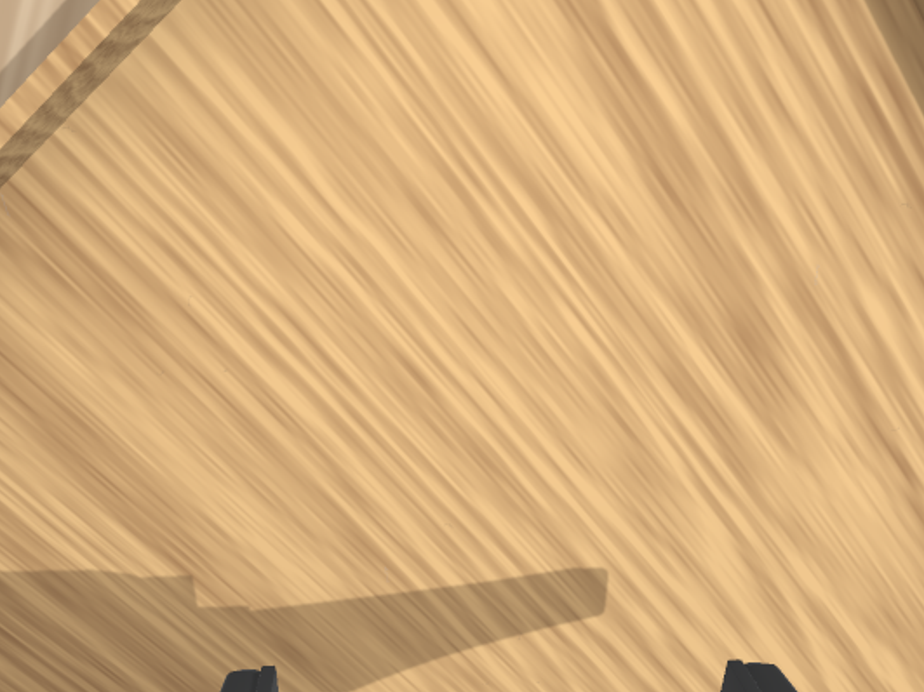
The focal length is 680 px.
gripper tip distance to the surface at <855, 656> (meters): 0.09
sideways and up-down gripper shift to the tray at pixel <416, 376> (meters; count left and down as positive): (0.01, -0.04)
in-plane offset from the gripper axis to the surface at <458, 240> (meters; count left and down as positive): (0.01, -0.07)
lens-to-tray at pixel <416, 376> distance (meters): 0.12
